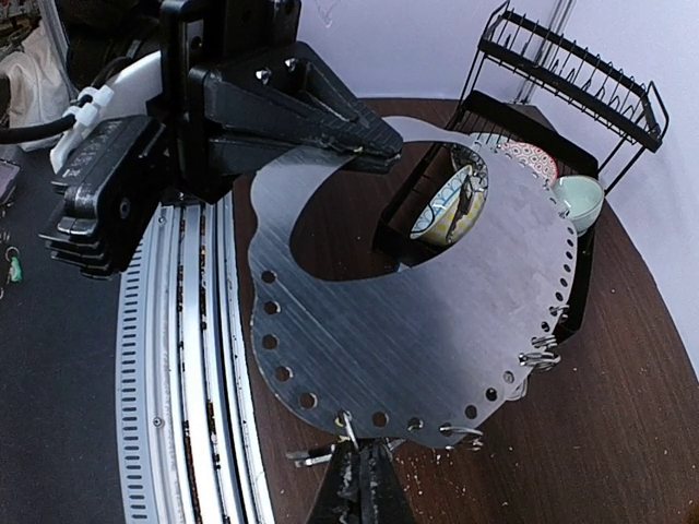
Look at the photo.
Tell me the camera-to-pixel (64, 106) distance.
510 millimetres

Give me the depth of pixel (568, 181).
510 millimetres

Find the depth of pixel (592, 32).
565 millimetres

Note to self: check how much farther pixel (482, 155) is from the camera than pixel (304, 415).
85 millimetres

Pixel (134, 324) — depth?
389 millimetres

